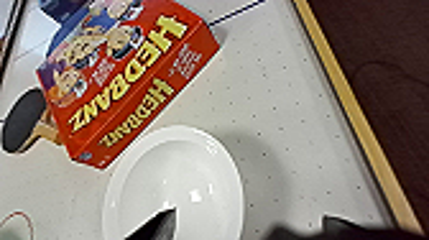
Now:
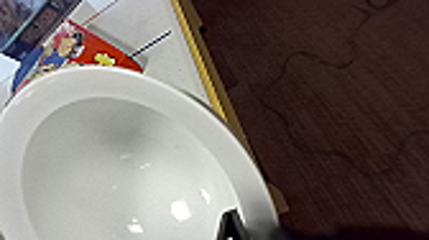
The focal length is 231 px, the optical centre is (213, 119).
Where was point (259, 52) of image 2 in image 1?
hidden
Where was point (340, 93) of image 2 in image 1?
[426, 117]
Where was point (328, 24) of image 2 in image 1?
[419, 31]
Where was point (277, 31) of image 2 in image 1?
[348, 33]
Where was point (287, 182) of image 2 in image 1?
hidden
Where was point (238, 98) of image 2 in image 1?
hidden
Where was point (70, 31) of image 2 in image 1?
out of view
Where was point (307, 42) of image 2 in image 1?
[387, 50]
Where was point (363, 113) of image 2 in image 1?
out of view
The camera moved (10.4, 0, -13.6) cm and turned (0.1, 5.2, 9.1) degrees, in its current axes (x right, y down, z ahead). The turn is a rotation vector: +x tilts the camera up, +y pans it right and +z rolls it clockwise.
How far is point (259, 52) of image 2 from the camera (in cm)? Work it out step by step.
Match in image 1: hidden, so can't triangulate
Estimated depth ≈ 122.7 cm
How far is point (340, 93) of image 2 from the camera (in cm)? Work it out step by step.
Match in image 1: (426, 117)
Lens distortion: small
Without the rotation = (426, 117) rotated by (-0.1, -5.2, -9.1) degrees = (387, 88)
Disparity in x = 387 - 340 = 47 px
Pixels from centre = 387 - 213 = 174 px
Depth = (focal length · move right - pixels from centre · move ahead) / disparity = (231 · 10.4 - 174 · (-13.6)) / 47 = (2402.4 - (-2366.4)) / 47 = 4768.8 / 47 = 101.5 cm
